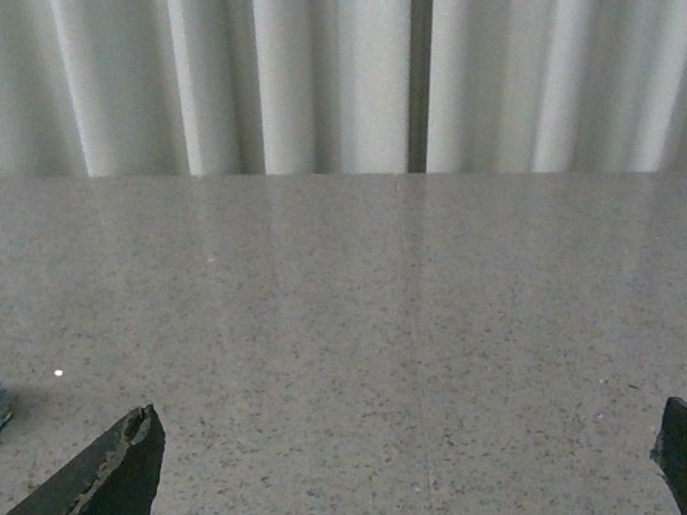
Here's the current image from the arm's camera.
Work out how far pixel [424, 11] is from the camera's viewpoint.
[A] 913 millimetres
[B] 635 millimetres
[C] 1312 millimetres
B
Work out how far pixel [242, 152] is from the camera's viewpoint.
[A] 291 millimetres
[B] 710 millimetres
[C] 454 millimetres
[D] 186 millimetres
B
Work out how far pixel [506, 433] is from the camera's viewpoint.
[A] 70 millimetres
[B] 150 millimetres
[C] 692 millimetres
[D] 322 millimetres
D
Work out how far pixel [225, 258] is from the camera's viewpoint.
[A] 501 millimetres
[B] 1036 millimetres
A
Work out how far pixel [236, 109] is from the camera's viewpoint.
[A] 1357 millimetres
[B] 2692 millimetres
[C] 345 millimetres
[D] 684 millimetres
D
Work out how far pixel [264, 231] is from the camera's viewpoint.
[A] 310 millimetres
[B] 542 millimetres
B
